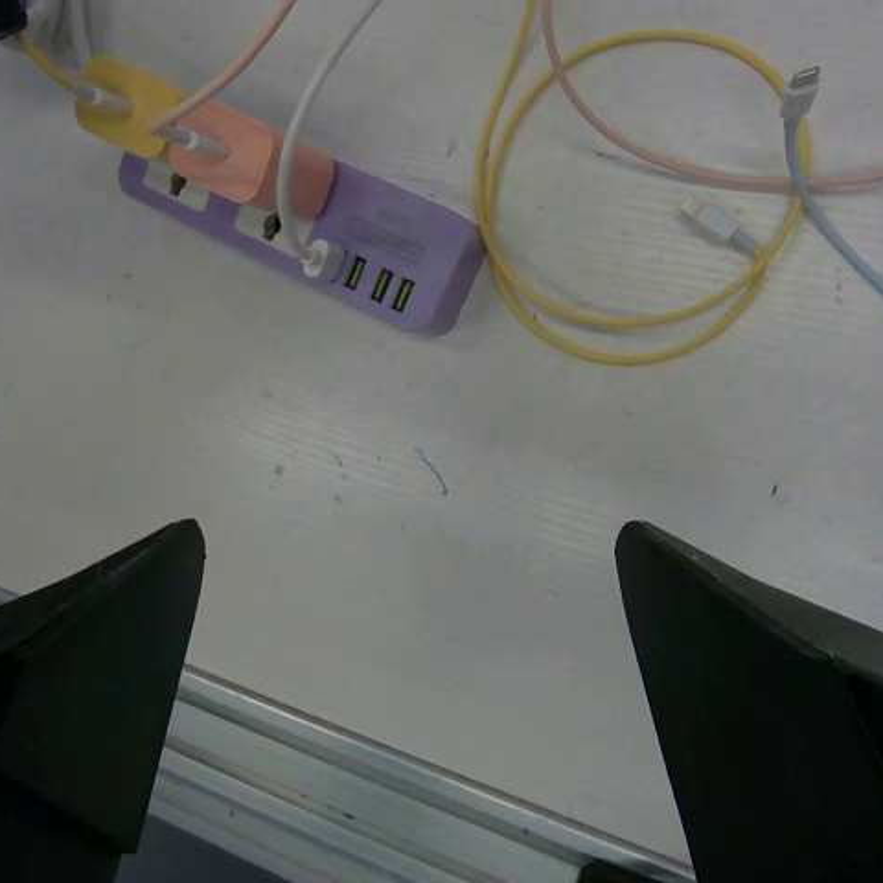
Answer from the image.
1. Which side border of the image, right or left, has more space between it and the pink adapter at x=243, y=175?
Right
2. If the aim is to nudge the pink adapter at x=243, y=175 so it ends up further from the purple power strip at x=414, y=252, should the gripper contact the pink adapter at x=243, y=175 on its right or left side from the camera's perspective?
Right
